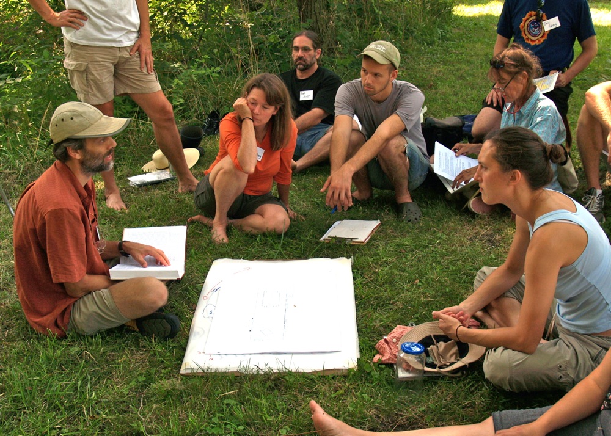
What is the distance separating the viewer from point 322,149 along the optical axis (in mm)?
4652

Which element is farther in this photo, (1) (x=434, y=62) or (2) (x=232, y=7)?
(1) (x=434, y=62)

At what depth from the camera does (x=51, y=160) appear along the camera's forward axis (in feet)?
15.5

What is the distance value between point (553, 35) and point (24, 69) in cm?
513

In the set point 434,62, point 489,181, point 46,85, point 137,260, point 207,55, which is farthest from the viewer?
point 434,62

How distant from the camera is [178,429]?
7.13 ft

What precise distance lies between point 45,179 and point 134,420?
1.10 metres

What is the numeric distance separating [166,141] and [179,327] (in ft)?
6.15

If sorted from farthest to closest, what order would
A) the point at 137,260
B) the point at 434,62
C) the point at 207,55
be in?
the point at 434,62 > the point at 207,55 > the point at 137,260

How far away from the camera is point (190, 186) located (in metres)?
4.33

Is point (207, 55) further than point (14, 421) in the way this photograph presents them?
Yes

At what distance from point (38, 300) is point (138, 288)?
0.46 m

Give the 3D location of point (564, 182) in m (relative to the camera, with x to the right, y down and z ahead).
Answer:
(1.74, -0.24, 3.66)

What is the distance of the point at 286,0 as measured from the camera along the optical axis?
21.9 ft

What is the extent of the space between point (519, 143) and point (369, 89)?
174 centimetres

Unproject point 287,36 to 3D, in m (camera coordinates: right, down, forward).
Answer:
(-0.21, -2.06, 6.20)

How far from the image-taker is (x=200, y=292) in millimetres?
3043

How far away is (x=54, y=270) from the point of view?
2354 millimetres

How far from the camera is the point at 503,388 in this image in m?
2.30

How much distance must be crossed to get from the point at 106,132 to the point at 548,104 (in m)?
2.69

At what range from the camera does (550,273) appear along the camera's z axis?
78.4 inches

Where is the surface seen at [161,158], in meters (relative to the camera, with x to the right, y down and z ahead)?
(-1.24, -0.51, 4.68)
